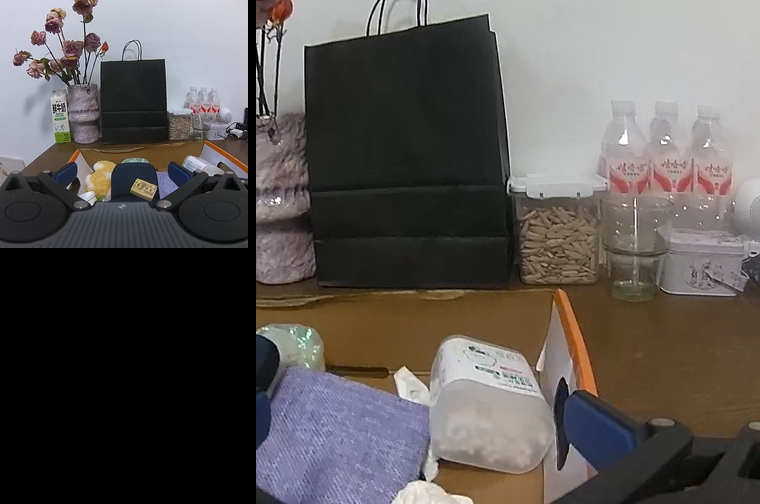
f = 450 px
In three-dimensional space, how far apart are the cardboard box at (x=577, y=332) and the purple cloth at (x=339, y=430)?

My estimate is 14.1 centimetres.

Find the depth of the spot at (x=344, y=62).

Somewhere near 50.7 centimetres.

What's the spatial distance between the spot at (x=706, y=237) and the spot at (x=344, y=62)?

Estimated: 49.6 centimetres.

